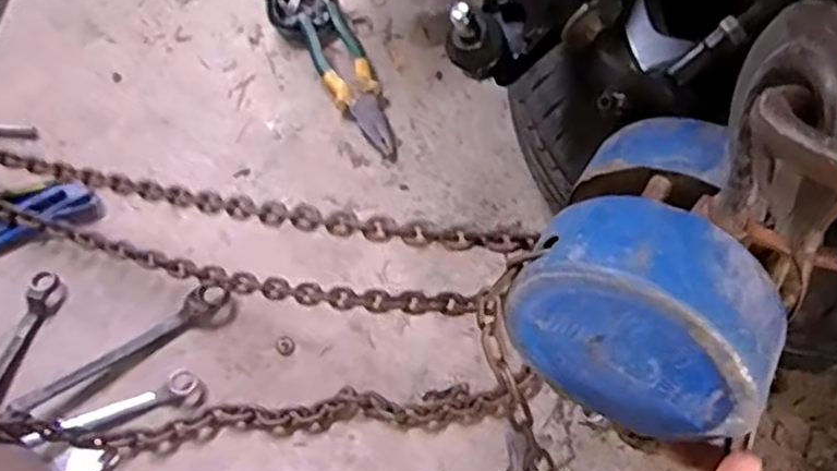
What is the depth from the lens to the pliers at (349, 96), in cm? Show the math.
Edge pixels: (309, 6), (393, 161)
Real size parallel to the image plane ≈ 19.1 cm
Apparent size = √((393 - 309)² + (161 - 6)²) = 176 px
Focal length ≈ 730 px
Depth = focal length · real size / apparent size = 730 · 19.1 / 176 = 79.2 cm
